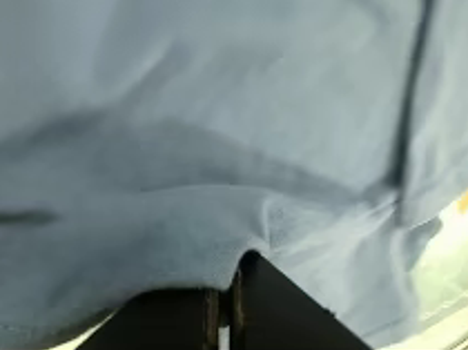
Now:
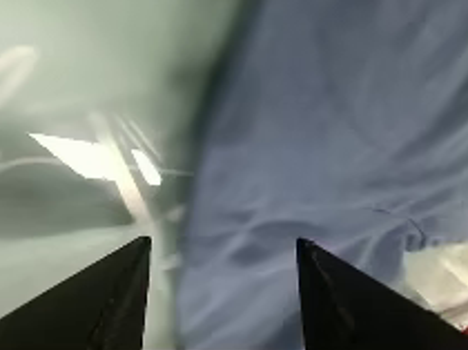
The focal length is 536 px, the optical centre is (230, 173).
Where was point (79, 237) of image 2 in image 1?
out of view
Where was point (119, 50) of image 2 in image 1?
out of view
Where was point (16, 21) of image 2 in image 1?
out of view
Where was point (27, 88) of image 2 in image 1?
out of view
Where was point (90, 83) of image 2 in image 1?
out of view
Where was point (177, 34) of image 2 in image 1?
out of view
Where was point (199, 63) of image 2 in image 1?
out of view
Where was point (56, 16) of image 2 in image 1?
out of view
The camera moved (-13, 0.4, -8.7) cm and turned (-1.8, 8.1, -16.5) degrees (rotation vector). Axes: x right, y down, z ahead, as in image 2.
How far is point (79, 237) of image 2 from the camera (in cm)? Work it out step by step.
Same point in image 1: out of view, so can't triangulate
Depth by eye ~ 16.6 cm
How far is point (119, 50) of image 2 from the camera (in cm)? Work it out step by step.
Same point in image 1: out of view, so can't triangulate
Depth by eye ~ 13.1 cm
